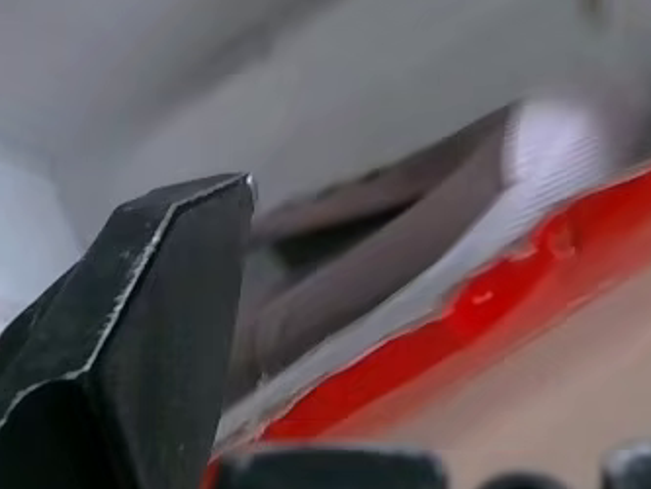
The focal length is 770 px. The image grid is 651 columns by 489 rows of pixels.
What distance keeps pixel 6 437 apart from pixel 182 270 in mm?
23

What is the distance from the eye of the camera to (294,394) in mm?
166

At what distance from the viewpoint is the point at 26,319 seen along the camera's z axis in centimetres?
6.8

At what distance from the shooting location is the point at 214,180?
97 millimetres

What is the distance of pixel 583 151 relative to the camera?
0.159 m

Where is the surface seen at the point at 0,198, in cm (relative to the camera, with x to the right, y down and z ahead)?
(-10.1, -1.5, 25.6)

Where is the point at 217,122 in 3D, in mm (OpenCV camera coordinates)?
(-37, -43, 272)

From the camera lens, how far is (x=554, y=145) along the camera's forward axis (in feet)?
0.524

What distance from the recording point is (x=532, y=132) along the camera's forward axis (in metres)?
0.162

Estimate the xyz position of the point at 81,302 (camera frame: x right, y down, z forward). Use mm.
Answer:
(-20, 5, 68)

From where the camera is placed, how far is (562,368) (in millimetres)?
182

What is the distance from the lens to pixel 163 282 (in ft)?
0.239

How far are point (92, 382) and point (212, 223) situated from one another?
2.9 cm

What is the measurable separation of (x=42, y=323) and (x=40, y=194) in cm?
22.6

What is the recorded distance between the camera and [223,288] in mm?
91
